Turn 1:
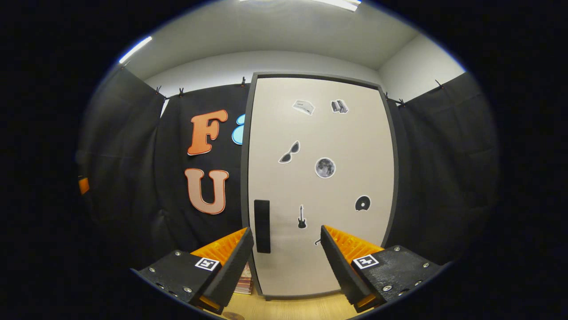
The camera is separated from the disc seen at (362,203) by 30 cm.
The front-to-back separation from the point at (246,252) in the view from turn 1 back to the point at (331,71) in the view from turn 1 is 136 cm.
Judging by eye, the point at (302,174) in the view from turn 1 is 31 cm from the camera.
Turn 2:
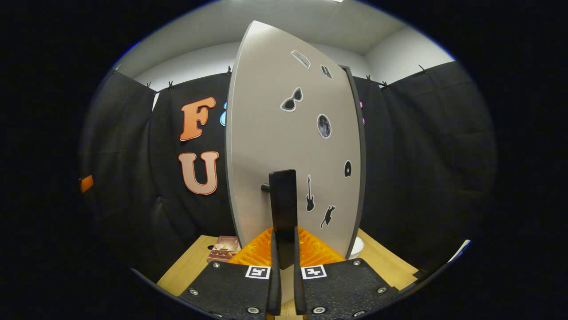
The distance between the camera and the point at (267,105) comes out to 17 cm.
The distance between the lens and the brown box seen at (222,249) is 55 cm.
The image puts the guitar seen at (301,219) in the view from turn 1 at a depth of 30 cm.
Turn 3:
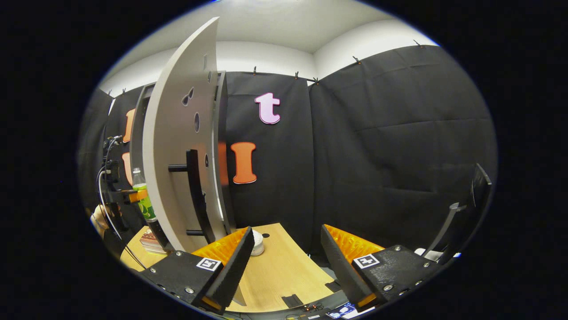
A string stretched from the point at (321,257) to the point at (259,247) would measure 89 cm.
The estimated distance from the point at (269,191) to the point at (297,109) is 82 cm.
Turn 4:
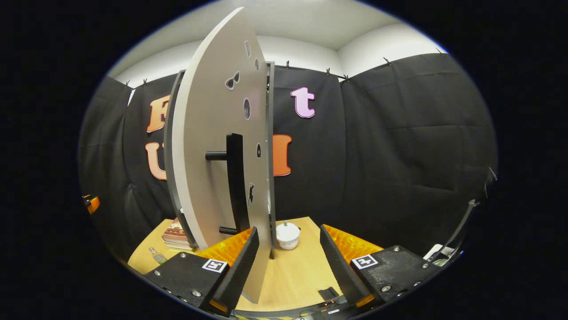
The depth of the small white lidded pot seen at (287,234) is 64 cm.
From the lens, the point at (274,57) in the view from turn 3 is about 149 cm away.
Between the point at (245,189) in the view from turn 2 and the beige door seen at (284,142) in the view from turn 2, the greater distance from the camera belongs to the beige door seen at (284,142) in the view from turn 2.
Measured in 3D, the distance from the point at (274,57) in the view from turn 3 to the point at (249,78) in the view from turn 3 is 103 cm.
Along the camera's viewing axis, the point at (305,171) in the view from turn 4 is 111 cm out.
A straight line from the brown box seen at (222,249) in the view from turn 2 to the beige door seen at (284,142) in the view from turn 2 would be 71 cm long.
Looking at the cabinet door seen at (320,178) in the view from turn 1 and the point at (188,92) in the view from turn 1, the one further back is the point at (188,92) in the view from turn 1.
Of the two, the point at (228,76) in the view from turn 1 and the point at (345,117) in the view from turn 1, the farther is the point at (228,76) in the view from turn 1.
